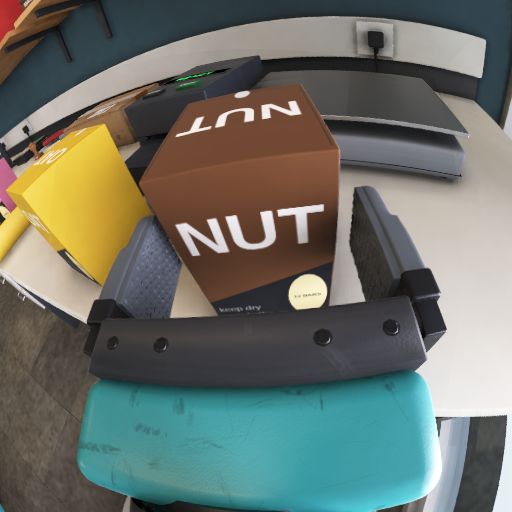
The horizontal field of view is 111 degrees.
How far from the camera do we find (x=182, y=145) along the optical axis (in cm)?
11.1

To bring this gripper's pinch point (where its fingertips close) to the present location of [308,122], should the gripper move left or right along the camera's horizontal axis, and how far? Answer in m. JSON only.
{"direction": "right", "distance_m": 0.023}

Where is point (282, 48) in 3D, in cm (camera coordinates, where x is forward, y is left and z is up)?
(49.6, -6.4, 50.0)

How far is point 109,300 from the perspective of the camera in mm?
88

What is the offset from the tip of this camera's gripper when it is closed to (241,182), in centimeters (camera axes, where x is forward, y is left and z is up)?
(-3.3, 0.6, 1.4)

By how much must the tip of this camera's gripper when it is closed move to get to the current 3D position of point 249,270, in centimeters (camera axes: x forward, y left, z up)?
(1.2, 0.4, -2.1)

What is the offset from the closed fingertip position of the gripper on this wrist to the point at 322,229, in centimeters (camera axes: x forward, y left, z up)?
(-1.3, -3.0, -0.2)

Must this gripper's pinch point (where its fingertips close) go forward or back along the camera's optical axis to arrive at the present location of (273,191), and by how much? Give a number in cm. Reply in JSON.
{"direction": "back", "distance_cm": 2.9}

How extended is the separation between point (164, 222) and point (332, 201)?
74 millimetres

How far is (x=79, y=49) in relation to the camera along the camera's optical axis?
59.1 centimetres

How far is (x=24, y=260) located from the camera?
0.314 meters

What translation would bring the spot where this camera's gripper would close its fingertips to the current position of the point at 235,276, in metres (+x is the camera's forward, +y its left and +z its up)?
(0.016, 0.012, -0.025)

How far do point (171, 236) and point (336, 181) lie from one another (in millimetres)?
78

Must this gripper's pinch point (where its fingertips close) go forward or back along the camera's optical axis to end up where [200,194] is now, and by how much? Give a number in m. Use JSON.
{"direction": "back", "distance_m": 0.028}

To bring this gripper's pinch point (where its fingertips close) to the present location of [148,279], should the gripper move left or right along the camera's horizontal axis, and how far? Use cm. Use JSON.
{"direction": "left", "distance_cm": 4.8}

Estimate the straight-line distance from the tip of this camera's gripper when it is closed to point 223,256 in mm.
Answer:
22

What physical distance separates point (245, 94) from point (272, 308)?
0.143 metres

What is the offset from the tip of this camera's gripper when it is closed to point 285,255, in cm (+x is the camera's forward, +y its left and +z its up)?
(0.2, -1.4, -1.3)

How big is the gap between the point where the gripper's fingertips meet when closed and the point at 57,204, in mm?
176

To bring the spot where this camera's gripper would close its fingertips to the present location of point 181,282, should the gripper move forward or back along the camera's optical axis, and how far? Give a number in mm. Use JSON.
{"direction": "forward", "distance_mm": 97}
